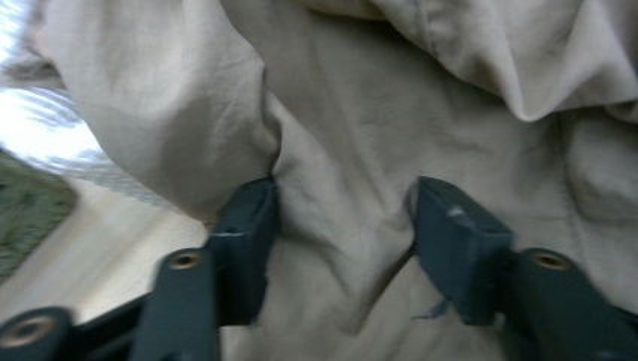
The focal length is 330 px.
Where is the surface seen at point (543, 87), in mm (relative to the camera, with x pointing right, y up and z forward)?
(55, 23, 79)

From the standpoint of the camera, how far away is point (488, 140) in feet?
0.33

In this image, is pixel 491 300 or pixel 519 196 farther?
pixel 519 196

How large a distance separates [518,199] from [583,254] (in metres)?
0.02

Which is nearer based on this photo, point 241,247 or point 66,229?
point 241,247

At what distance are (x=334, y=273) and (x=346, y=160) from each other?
0.03m

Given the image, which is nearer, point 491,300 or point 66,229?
point 491,300

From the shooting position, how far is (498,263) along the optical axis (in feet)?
0.23

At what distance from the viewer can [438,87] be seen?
0.339ft

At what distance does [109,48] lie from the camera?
67 millimetres

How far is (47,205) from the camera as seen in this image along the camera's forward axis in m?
0.14

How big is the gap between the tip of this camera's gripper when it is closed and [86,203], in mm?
121

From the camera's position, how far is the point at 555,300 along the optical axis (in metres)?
0.06

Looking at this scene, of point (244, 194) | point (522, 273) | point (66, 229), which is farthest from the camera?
point (66, 229)

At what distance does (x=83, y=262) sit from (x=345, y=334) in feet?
0.39

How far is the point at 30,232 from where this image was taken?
13.6 centimetres

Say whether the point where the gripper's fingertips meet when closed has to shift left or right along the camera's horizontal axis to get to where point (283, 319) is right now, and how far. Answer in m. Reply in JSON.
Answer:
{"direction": "left", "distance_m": 0.020}

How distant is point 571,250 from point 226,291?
0.304 feet

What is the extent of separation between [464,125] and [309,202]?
5.5 cm

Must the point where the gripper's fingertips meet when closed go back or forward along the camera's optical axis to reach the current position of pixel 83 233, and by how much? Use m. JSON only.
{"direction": "forward", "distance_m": 0.030}

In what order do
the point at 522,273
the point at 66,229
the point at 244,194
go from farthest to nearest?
the point at 66,229
the point at 244,194
the point at 522,273

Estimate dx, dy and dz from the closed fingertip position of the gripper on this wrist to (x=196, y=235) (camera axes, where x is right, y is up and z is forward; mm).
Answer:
(-60, -15, 21)

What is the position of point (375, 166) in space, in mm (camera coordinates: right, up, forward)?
(17, 4, 98)

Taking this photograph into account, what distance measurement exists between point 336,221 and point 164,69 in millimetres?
56

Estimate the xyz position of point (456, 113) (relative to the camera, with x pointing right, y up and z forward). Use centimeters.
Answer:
(4.3, 2.1, 10.3)

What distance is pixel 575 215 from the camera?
9.3cm

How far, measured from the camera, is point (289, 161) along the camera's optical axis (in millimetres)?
89
